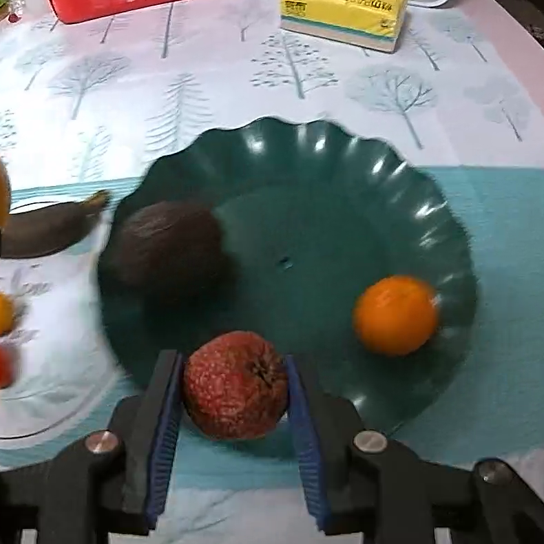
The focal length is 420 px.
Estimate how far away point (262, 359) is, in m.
0.11
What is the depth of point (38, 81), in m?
0.43
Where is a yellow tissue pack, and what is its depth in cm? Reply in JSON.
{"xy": [341, 8], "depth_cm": 38.6}
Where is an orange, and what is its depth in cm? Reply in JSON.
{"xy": [397, 314], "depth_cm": 21.2}
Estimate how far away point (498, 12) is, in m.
0.47
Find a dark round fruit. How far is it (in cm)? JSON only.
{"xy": [166, 250], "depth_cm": 23.3}
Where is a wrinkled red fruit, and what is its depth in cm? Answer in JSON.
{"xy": [235, 385], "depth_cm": 10.2}
